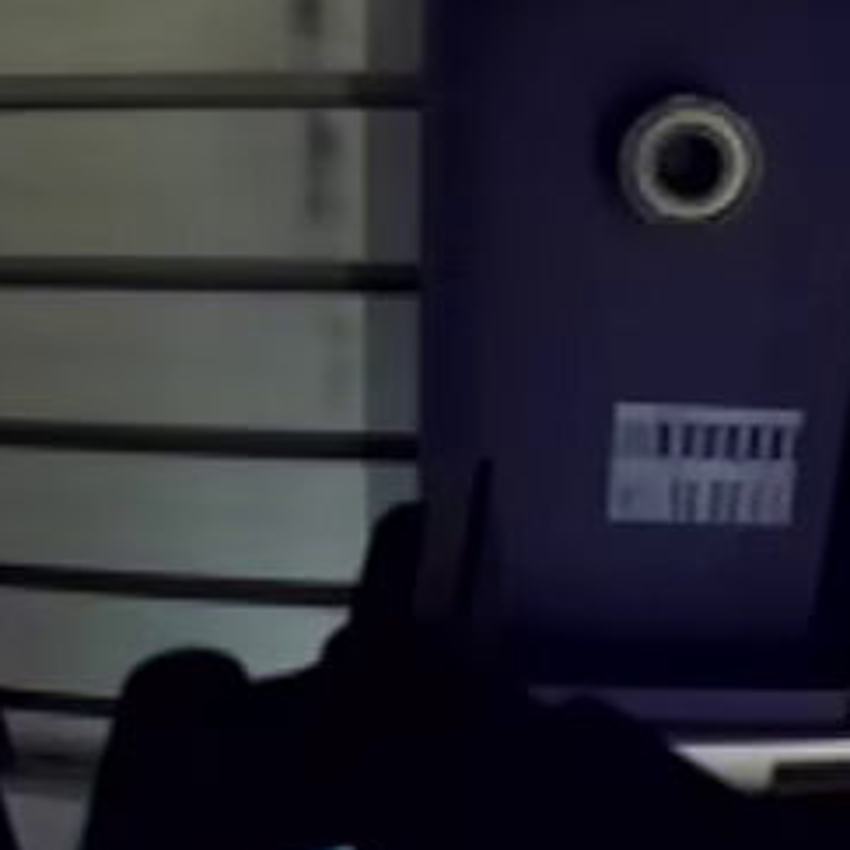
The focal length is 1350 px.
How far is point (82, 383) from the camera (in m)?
0.358
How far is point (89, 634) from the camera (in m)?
0.394
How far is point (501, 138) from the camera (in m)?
0.327
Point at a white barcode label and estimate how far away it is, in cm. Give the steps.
Pixel: (701, 459)
Edges: (609, 462), (795, 470)
Span in pixels = sqrt((795 - 609)**2 + (470 - 462)**2) = 186 px
Real span ~ 5.1 cm
Distance from the camera = focal length * real span / span in pixels = 1350 * 5.1 / 186 = 37.0 cm
